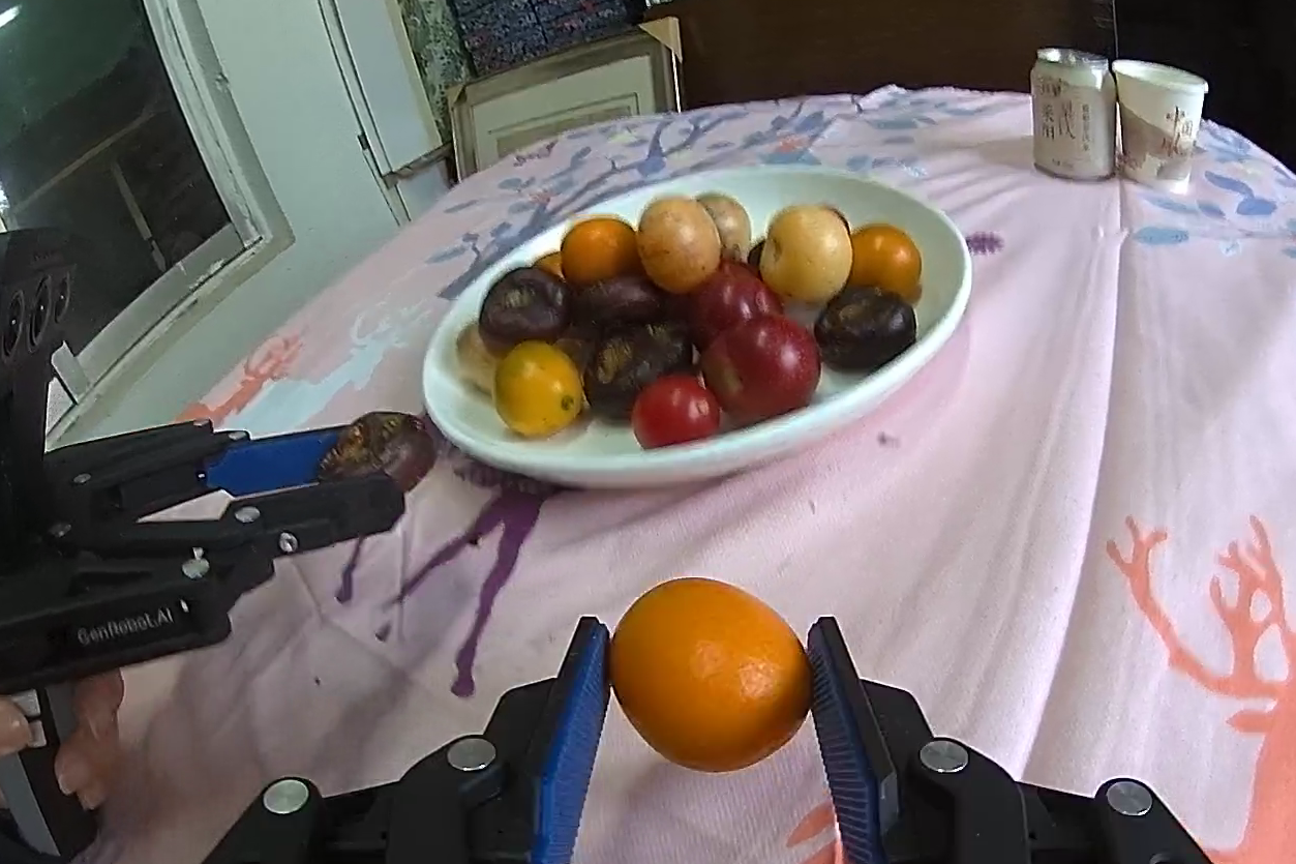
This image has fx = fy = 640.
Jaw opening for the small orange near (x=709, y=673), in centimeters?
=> Roughly 3.8 centimeters.
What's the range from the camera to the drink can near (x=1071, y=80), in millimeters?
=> Roughly 319 millimeters.
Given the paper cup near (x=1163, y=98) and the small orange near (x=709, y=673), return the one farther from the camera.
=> The paper cup.
